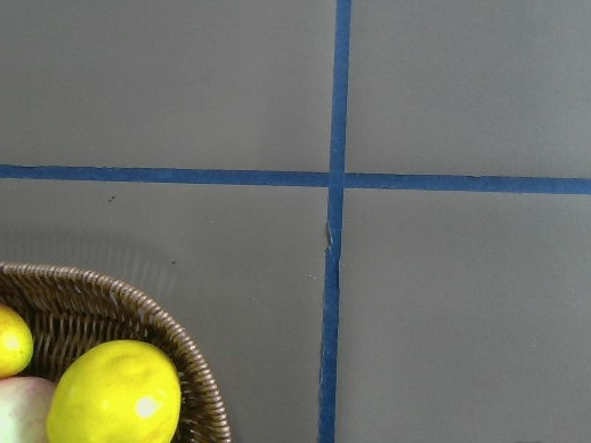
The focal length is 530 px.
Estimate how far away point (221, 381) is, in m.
0.348
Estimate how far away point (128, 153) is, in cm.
37.7
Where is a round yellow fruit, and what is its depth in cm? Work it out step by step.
Position in the image: (118, 394)
Edges: (55, 391), (179, 391)
Span in pixels = 179 − 55 = 124 px
Real span ≈ 6.7 cm
Depth = focal length × real span / span in pixels = 530 × 6.7 / 124 = 28.6 cm
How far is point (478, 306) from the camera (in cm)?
33.2
